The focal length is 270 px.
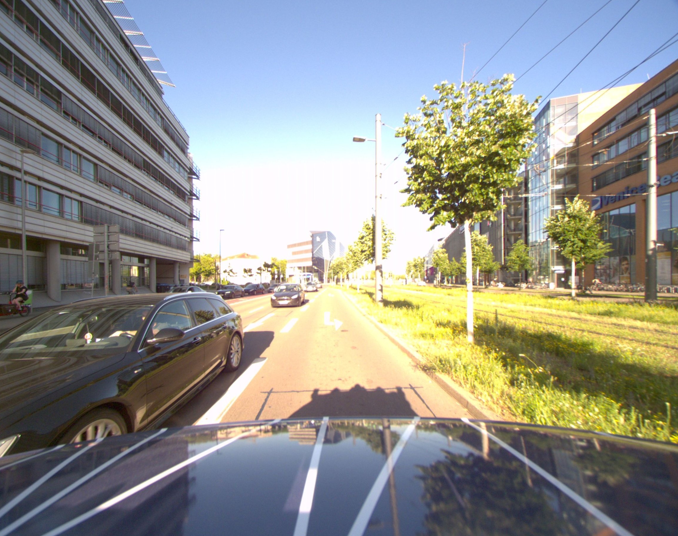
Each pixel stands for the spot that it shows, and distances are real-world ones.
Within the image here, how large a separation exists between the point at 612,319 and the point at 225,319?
605 inches

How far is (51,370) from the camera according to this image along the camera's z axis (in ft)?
7.46

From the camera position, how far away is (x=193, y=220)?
41191 mm

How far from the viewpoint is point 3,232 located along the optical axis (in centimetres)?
1304

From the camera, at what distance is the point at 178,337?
3308mm

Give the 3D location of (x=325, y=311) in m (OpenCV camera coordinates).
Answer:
(-0.76, 2.35, 14.19)

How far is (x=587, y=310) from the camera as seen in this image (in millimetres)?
13716

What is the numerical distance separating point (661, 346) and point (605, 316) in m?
5.93

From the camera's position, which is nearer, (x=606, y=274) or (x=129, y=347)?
(x=129, y=347)

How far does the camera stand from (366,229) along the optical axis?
54.2 feet

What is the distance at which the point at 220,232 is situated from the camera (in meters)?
35.2

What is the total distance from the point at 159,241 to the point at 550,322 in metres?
33.4

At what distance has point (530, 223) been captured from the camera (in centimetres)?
5133

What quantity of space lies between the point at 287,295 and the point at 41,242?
16089 millimetres

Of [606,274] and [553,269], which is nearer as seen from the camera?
[606,274]

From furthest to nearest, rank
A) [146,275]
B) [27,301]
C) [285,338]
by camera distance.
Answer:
[146,275] → [27,301] → [285,338]

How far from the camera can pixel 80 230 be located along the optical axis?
1776 centimetres

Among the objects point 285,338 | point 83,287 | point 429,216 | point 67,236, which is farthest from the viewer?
point 83,287

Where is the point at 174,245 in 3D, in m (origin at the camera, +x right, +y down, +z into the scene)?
(-20.22, -2.69, 32.32)

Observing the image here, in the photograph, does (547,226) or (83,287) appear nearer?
(547,226)

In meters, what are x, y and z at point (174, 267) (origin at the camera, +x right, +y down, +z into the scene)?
(-21.36, 0.02, 33.92)

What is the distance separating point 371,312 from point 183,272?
37.5 m

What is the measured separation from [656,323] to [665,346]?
4.61 meters
